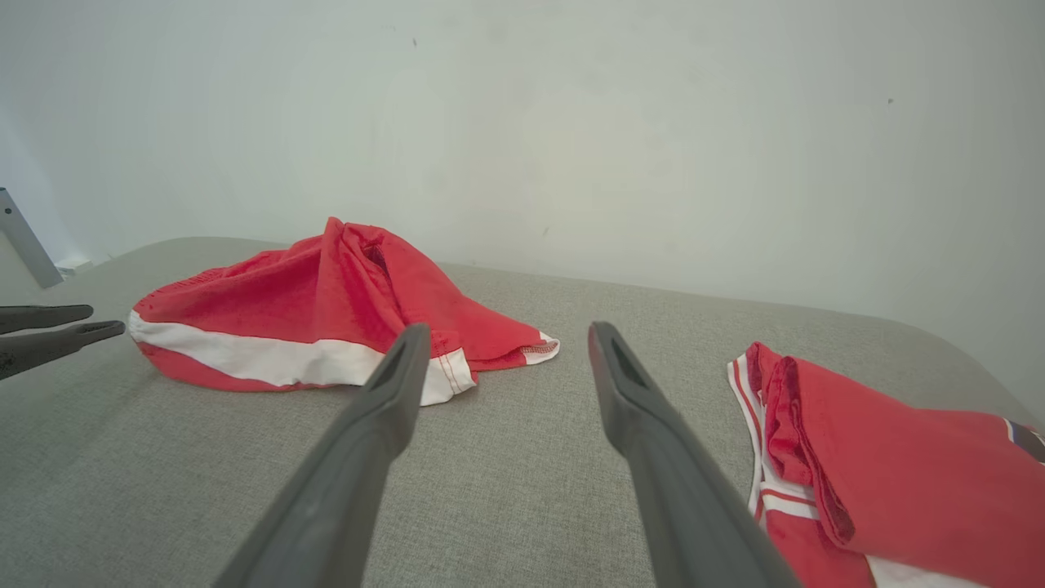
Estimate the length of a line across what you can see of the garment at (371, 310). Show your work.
True size ~ 28.9 cm
Opposite edges: (149, 294), (518, 321)
Size in pixels = sqrt((518 - 149)**2 + (321 - 294)**2) = 370 px
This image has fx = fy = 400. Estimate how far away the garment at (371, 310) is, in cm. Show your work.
Depth = focal length * true size / size in pixels = 400 * 28.9 / 370 = 31.2 cm
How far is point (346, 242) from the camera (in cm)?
31.4
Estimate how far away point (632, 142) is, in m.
0.507
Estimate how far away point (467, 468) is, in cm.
24.5
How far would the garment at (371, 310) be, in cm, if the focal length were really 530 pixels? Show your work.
Depth = focal length * true size / size in pixels = 530 * 28.9 / 370 = 41.4 cm
